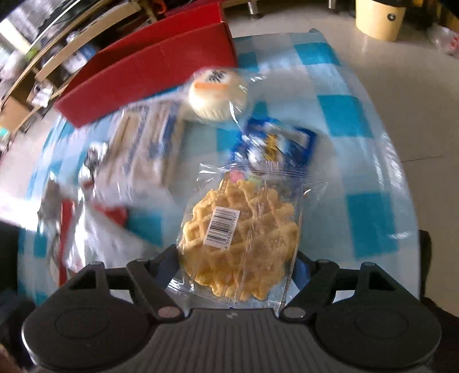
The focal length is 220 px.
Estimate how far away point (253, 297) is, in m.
0.114
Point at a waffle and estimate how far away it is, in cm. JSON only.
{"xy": [244, 270], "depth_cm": 11.5}
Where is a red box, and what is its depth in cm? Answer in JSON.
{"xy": [155, 58], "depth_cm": 20.0}
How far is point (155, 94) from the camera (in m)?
0.250
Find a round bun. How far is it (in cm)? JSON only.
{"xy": [219, 89], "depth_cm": 17.8}
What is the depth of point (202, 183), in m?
0.192
